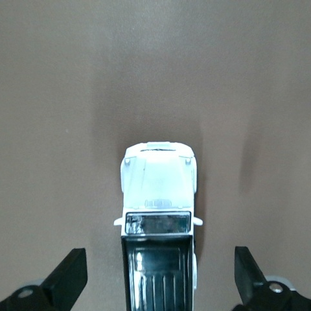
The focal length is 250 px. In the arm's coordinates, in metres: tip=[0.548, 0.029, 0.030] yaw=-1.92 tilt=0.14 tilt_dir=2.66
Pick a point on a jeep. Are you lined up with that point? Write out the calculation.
Jeep: at (157, 221)
Spot straight below the gripper: (161, 253)
Offset right in the picture: about -0.001 m
Offset up in the picture: about 0.025 m
Picture right, in the arm's axes = (cos(yaw), sin(yaw)) = (cos(-1.92), sin(-1.92)) = (-0.342, -0.940)
Picture up, in the arm's axes = (-sin(yaw), cos(yaw)) = (0.940, -0.342)
Move = offset right * picture right + offset up * picture up = -0.001 * (-0.342, -0.940) + 0.025 * (0.940, -0.342) = (0.024, -0.008) m
Goal = tip + move = (0.548, 0.029) + (0.024, -0.008) = (0.572, 0.021) m
Distance to move = sqrt(0.024^2 + (-0.008)^2) = 0.025 m
Lined up (within 0.02 m)? 0.025 >= 0.02, so no
